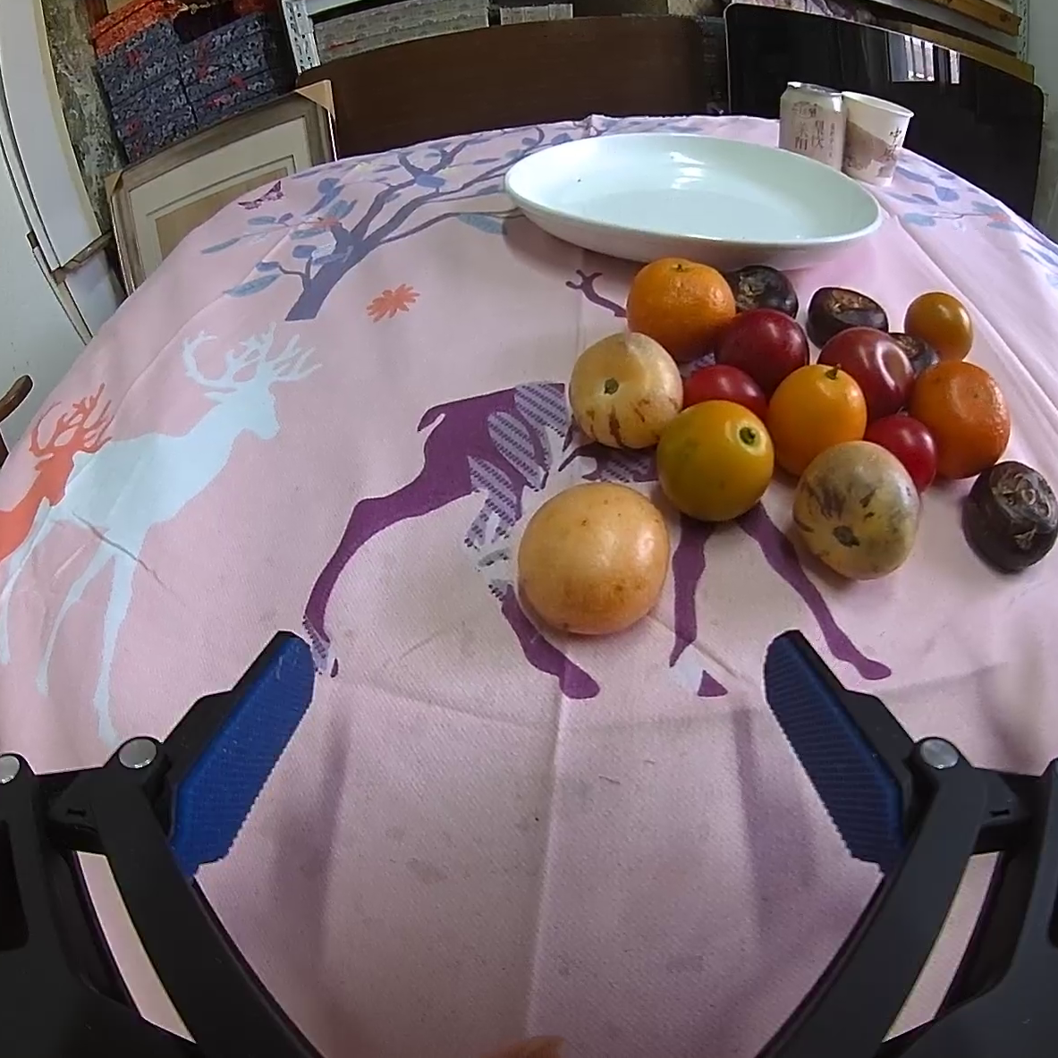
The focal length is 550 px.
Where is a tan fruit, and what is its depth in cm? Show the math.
Location: (592, 559)
Opposite edges: (517, 558), (669, 558)
Size in pixels = 669 - 517 = 152 px
True size ~ 4.1 cm
Distance = focal length * true size / size in pixels = 550 * 4.1 / 152 = 14.8 cm
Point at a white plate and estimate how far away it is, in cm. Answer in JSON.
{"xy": [722, 204], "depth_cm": 34.8}
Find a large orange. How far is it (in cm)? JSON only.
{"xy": [681, 305], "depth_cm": 20.4}
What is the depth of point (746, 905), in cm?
9.5
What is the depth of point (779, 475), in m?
0.18
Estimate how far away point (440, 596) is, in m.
0.17
